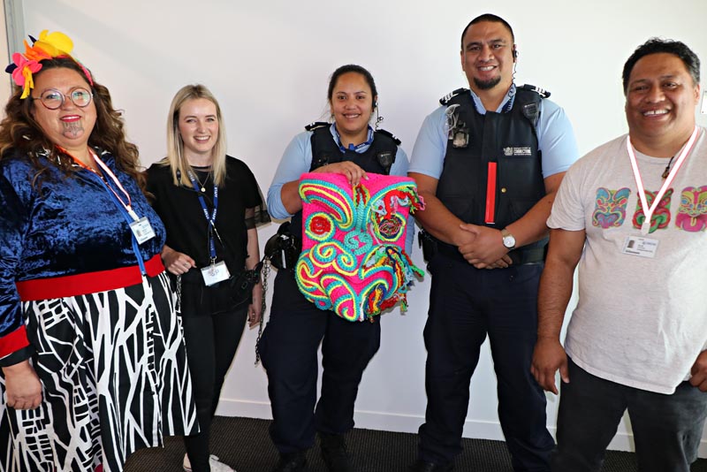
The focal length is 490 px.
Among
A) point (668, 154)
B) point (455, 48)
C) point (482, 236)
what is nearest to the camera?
point (668, 154)

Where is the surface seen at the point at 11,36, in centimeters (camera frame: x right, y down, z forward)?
(-211, -123, 300)

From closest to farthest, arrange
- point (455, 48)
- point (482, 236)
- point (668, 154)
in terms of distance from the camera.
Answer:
point (668, 154) → point (482, 236) → point (455, 48)

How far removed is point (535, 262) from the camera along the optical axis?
2.30 m

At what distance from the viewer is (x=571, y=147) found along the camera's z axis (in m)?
2.23

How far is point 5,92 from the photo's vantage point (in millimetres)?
3053

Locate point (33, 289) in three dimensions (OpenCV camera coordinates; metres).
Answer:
(-1.10, 0.18, 1.68)

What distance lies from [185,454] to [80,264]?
60.4 inches

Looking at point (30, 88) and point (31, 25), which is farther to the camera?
point (31, 25)

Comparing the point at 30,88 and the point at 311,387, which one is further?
the point at 311,387

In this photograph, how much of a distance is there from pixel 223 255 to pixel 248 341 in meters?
1.12

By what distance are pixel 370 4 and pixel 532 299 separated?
6.14 ft

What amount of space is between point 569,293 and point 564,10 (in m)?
1.74

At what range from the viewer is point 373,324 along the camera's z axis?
2.40m

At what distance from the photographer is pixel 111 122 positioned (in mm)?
1998

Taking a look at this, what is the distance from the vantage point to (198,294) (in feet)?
7.18

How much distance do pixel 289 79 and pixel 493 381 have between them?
2252mm

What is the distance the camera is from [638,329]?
5.09ft

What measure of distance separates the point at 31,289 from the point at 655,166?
2.13 meters

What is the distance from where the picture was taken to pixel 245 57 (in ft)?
9.71

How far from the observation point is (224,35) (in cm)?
295

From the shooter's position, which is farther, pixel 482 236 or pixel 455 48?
pixel 455 48

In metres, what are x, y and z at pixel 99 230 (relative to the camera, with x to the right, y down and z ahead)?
(-0.91, -0.02, 1.73)
